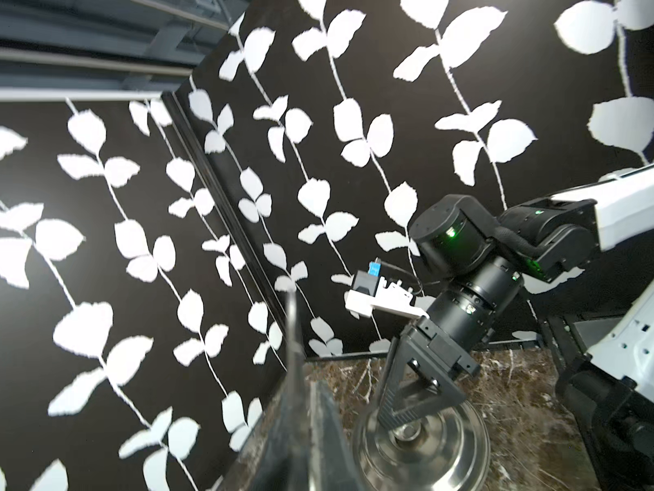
Comparing the spot at <491, 281> with the spot at <601, 432>, the nearer to the camera is the spot at <491, 281>.
The spot at <590, 65> sits 0.490 m from the camera.
From where the picture was taken, the spot at <558, 138> is about 0.545 m away.
The spot at <320, 206> is at a depth of 0.786 m.
The spot at <513, 215> lies at roughly 0.320 m from the camera.
